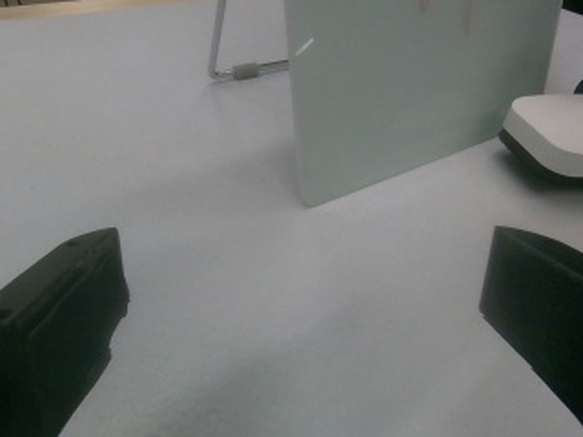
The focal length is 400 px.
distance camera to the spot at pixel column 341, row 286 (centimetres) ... 17.5
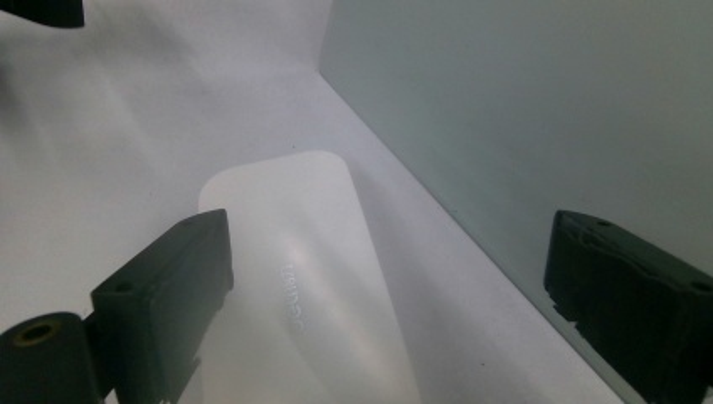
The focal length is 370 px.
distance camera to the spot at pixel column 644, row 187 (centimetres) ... 10.4
